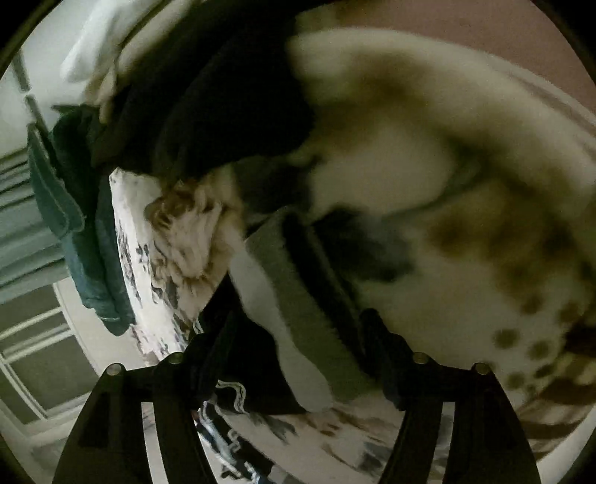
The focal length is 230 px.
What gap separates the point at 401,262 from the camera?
81 millimetres

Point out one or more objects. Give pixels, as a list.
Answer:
- grey-and-black sleeve [298, 298]

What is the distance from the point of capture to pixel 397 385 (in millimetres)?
62

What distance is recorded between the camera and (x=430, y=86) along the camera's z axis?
0.054m

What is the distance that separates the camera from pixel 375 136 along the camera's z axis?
74 millimetres

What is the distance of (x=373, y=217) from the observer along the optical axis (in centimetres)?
8.4

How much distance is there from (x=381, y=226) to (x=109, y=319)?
791mm

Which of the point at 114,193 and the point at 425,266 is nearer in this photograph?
the point at 425,266

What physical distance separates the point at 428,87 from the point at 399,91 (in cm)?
1.1

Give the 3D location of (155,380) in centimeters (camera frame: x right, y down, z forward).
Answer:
(-4.7, 4.3, 5.7)

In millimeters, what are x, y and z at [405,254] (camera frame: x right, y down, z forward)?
(41, 0, 80)

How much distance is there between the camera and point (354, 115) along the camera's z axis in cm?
7.6

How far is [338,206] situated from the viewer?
0.302ft

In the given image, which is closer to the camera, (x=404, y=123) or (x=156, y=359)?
(x=404, y=123)

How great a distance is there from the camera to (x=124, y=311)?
53.0cm

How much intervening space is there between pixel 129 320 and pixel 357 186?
2.501 feet

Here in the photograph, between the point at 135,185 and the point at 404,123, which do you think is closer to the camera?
the point at 404,123
